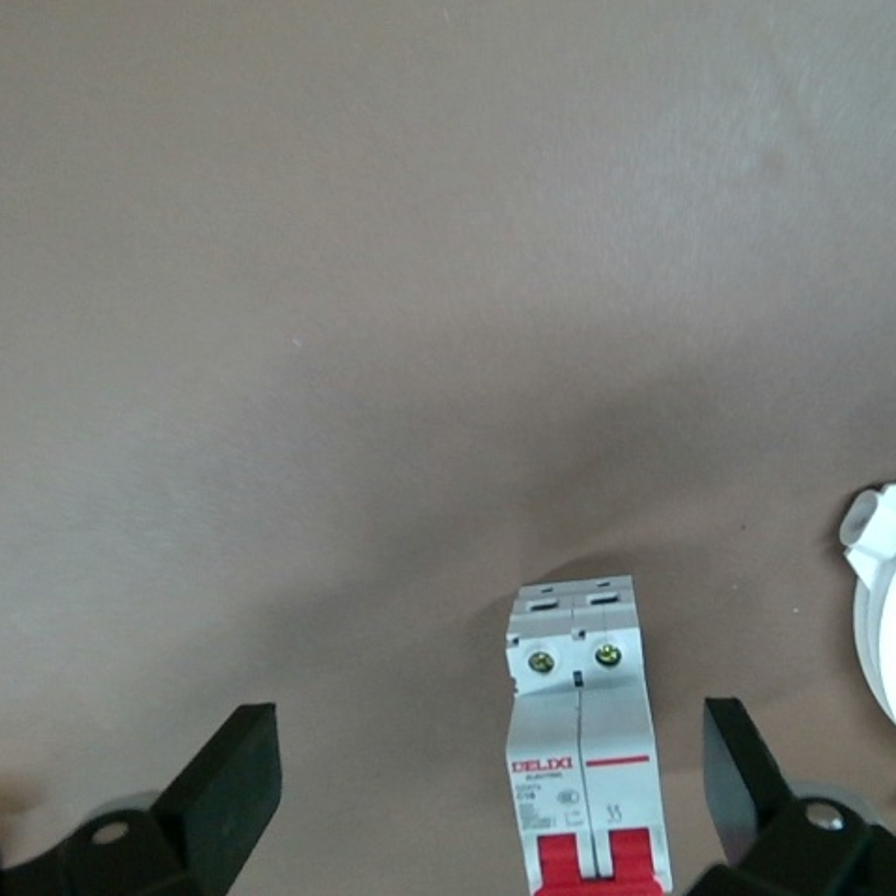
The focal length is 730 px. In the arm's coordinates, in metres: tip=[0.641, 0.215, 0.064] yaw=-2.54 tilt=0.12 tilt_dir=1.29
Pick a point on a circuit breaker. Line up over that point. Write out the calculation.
Circuit breaker: pixel (579, 738)
Spot straight below the gripper: (509, 645)
Gap right in the image ≈ 0.020 m
Gap up in the image ≈ -0.011 m
Image right, in the arm's axes = (cos(yaw), sin(yaw)) = (cos(-2.54), sin(-2.54)) = (-0.824, -0.566)
Image up, in the arm's axes = (-sin(yaw), cos(yaw)) = (0.566, -0.824)
Move = gap right × image right + gap up × image up = 0.020 × (-0.824, -0.566) + (-0.011) × (0.566, -0.824) = (-0.023, -0.002) m
Target = tip + move = (0.641, 0.215) + (-0.023, -0.002) = (0.618, 0.213) m
Length of the move = √((-0.023)² + (-0.002)²) = 0.023 m
Lined up before moving (within 0.02 m)? 0.023 ≥ 0.02, so no
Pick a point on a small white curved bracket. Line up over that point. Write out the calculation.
Small white curved bracket: pixel (883, 611)
Spot straight below the gripper: (509, 645)
Gap right in the image ≈ 0.105 m
Gap up in the image ≈ 0.005 m
Image right, in the arm's axes = (cos(yaw), sin(yaw)) = (cos(-2.54), sin(-2.54)) = (-0.824, -0.566)
Image up, in the arm's axes = (-sin(yaw), cos(yaw)) = (0.566, -0.824)
Move = gap right × image right + gap up × image up = 0.105 × (-0.824, -0.566) + 0.005 × (0.566, -0.824) = (-0.084, -0.064) m
Target = tip + move = (0.641, 0.215) + (-0.084, -0.064) = (0.557, 0.151) m
Length of the move = √((-0.084)² + (-0.064)²) = 0.106 m
Lined up before moving (within 0.02 m)? 0.106 ≥ 0.02, so no
